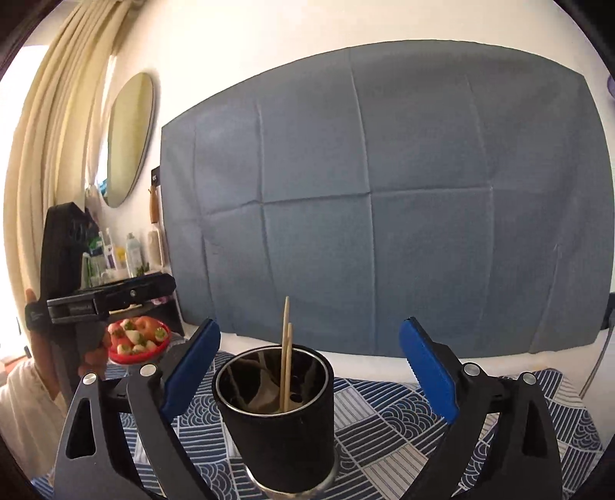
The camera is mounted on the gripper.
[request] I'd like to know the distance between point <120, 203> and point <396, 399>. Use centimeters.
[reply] I get 105.9 cm.
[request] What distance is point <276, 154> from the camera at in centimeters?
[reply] 42.1 cm, roughly.
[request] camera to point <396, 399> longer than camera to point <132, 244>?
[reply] nope
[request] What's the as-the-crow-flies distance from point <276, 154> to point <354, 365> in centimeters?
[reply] About 42.9 cm apart.
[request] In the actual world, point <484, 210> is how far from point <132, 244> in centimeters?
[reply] Roughly 95.7 cm in a straight line.
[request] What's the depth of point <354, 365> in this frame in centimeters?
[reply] Looks like 40.9 cm.
